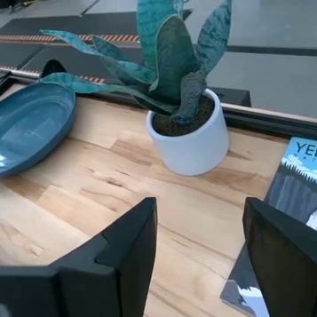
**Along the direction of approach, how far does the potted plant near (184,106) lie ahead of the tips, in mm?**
About 220 mm.

